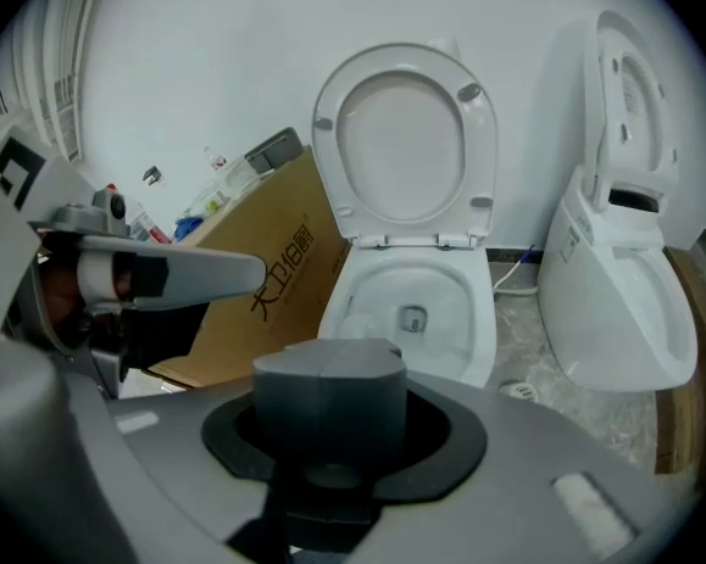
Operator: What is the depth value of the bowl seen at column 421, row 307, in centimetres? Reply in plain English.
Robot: 54.1 cm, roughly.
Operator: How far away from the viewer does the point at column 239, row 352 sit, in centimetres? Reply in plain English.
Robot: I'd say 39.4 cm.
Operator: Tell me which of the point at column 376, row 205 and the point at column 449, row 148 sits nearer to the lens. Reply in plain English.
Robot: The nearer one is the point at column 449, row 148.
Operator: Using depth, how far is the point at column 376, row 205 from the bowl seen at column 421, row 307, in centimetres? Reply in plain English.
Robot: About 32.9 cm.
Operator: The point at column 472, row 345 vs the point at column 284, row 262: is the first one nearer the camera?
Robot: Yes
